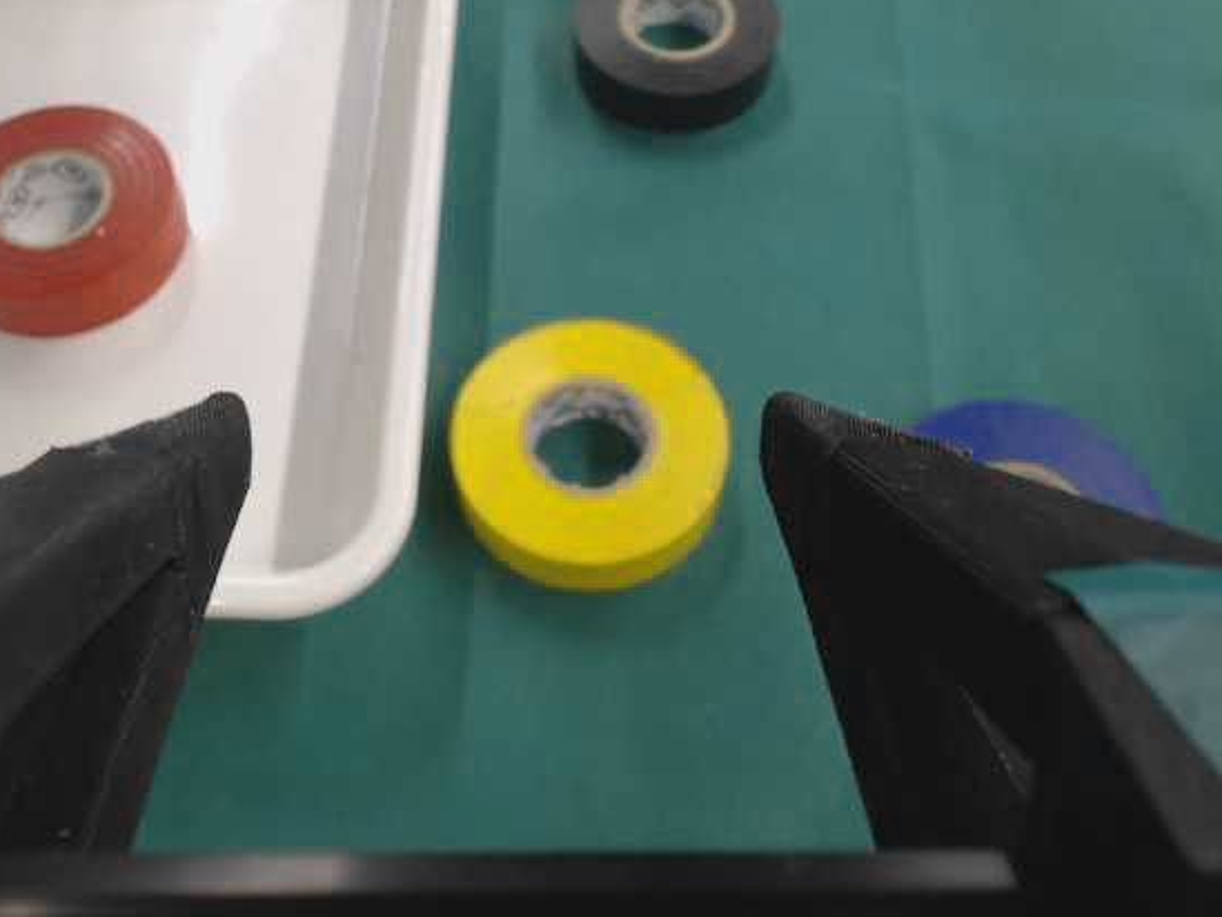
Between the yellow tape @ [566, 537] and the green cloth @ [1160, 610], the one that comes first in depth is the green cloth.
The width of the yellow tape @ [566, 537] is 7 cm.
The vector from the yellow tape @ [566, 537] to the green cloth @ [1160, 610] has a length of 27 cm.
